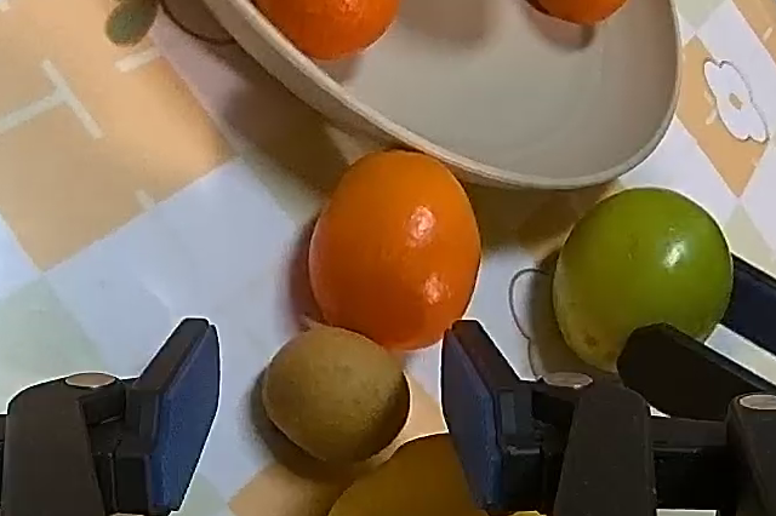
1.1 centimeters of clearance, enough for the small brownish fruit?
nope

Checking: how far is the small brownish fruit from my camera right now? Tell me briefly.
Around 15.6 centimeters.

